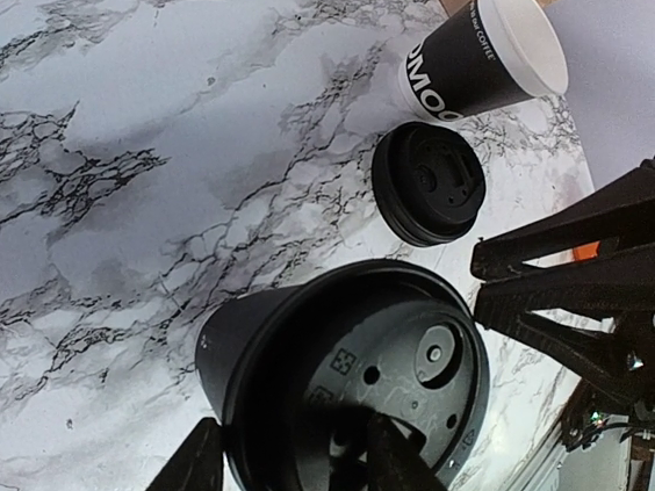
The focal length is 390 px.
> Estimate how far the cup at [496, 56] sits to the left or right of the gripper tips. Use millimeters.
123 millimeters right
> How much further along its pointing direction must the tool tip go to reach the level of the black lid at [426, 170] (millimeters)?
around 178 millimeters
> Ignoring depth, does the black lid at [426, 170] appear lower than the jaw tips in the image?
no
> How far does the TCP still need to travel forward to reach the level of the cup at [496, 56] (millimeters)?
around 162 millimeters
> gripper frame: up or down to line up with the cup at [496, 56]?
up
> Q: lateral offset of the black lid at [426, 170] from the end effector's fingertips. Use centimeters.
8.8 centimeters right
